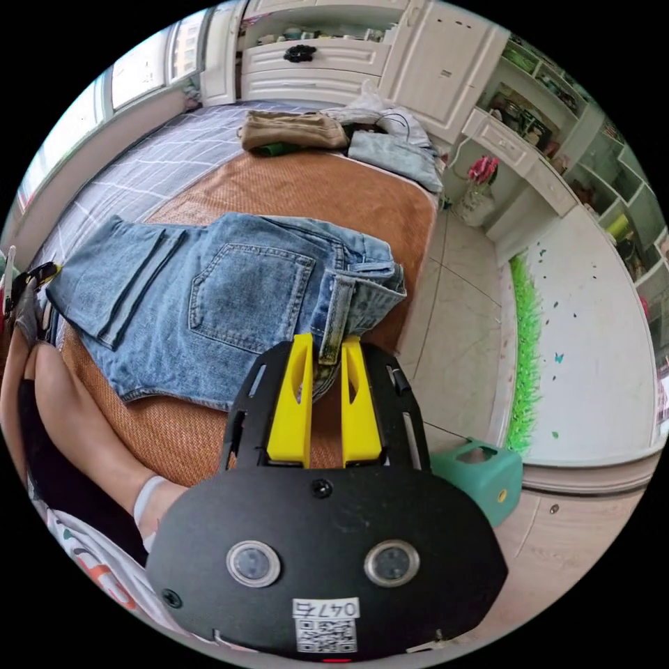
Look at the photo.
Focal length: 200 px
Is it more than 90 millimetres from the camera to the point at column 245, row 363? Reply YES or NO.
YES

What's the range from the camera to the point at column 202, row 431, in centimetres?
20.7 centimetres

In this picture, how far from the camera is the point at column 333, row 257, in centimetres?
28.5 centimetres

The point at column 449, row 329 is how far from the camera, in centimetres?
99.7 centimetres

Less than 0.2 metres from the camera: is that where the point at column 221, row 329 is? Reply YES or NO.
NO

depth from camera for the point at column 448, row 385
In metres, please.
0.899 metres

